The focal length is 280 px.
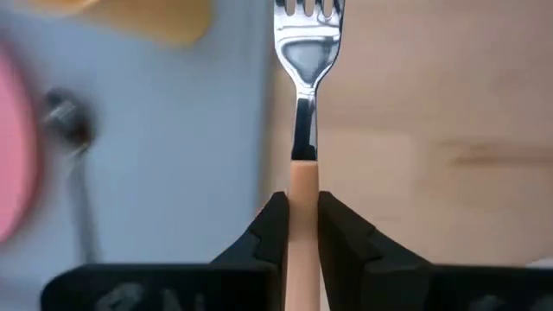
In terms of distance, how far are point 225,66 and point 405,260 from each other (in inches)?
7.62

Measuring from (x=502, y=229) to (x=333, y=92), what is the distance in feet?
0.514

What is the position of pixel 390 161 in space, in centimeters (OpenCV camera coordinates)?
(8.4, 0.4, 20.7)

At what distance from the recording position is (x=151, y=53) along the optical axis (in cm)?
22.3

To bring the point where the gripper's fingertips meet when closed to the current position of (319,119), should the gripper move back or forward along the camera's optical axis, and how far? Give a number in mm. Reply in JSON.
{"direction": "forward", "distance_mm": 99}

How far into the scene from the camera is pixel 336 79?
0.205 m

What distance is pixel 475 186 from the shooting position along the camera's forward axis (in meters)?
0.200

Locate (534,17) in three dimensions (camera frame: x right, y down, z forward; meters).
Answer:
(0.170, -0.091, 0.184)

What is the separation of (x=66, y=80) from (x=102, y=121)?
47 mm

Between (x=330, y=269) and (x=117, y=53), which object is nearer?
(x=330, y=269)

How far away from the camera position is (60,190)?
0.248m

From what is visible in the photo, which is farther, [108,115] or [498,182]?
[108,115]

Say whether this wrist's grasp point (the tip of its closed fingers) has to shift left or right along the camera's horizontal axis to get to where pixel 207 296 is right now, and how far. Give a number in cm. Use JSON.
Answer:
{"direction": "left", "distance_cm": 1.9}

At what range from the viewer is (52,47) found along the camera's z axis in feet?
0.770

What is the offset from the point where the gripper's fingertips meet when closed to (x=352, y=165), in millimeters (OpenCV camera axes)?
(47, -12, 101)

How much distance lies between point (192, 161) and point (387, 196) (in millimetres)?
154

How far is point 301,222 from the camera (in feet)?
0.305

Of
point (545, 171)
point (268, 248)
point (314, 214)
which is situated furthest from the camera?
point (545, 171)

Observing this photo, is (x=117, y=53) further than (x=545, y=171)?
Yes

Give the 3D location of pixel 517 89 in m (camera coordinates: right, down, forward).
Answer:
(0.164, -0.046, 0.189)

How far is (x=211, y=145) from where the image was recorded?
222 millimetres

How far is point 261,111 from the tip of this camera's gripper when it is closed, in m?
0.121

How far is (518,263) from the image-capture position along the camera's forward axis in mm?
200

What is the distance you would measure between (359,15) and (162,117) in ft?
0.553

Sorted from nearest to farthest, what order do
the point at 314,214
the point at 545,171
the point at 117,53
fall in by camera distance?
the point at 314,214 → the point at 545,171 → the point at 117,53

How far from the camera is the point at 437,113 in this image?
0.650ft

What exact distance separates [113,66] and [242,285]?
9.84 inches
